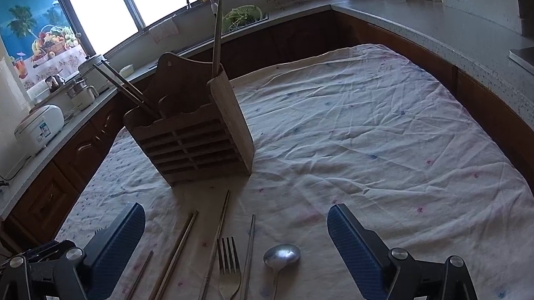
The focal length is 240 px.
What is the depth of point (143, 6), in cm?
178.0
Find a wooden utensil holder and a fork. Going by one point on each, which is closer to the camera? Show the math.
Wooden utensil holder: at (201, 139), depth ≈ 29.9 cm
Fork: at (226, 254), depth ≈ 22.2 cm
Depths: 22.2 < 29.9
Closer: fork
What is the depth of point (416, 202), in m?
0.176
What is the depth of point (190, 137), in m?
0.301
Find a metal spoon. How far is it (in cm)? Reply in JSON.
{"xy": [277, 257], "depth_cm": 20.1}
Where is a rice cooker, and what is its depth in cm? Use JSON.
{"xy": [39, 126], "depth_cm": 100.7}
